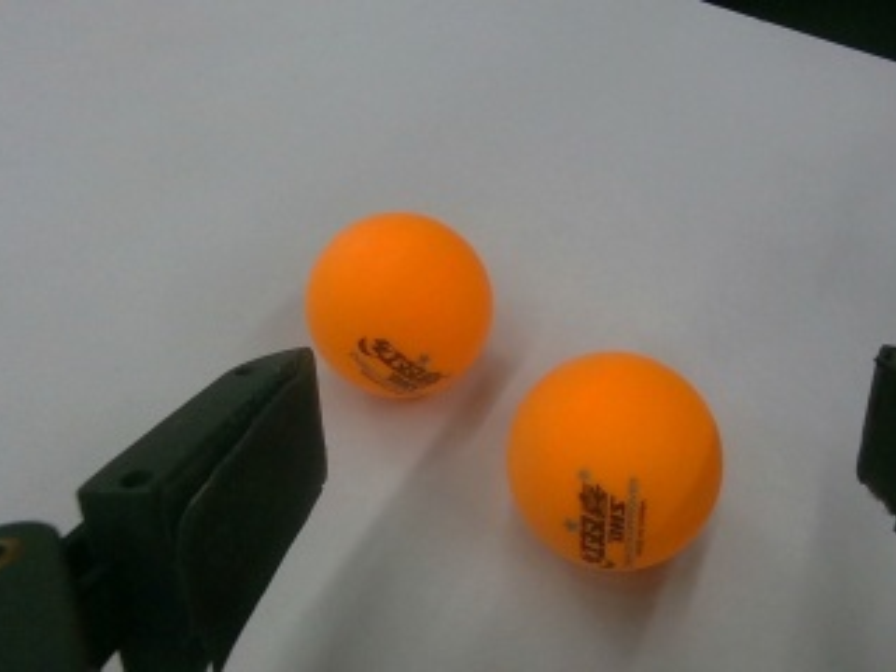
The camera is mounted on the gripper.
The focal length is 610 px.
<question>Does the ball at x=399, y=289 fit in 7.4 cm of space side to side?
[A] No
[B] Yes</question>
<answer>[B]</answer>
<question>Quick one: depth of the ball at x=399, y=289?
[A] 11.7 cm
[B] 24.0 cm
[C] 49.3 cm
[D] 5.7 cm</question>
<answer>[A]</answer>
